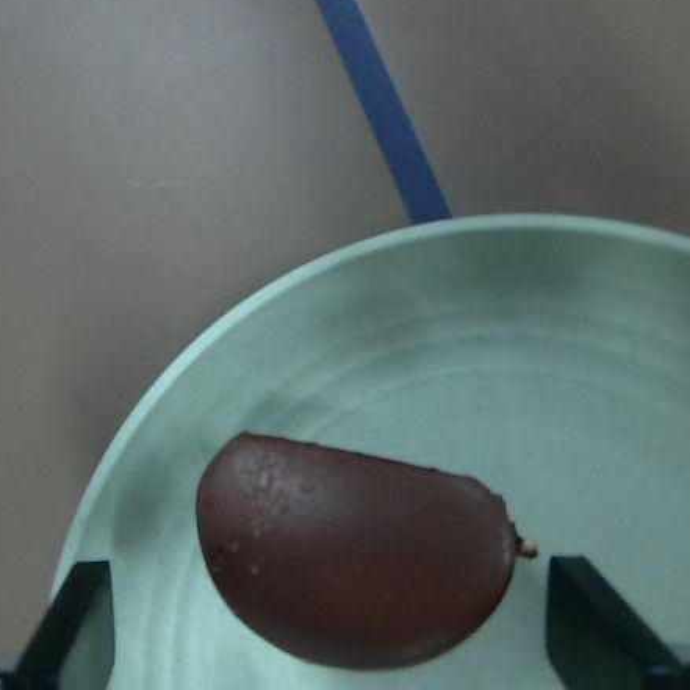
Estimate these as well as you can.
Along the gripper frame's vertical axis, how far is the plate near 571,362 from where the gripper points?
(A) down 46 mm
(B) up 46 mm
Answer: (B) up 46 mm
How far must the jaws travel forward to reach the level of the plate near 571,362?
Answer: 11 mm.
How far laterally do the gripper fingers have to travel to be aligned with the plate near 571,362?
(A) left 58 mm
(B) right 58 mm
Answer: (B) right 58 mm
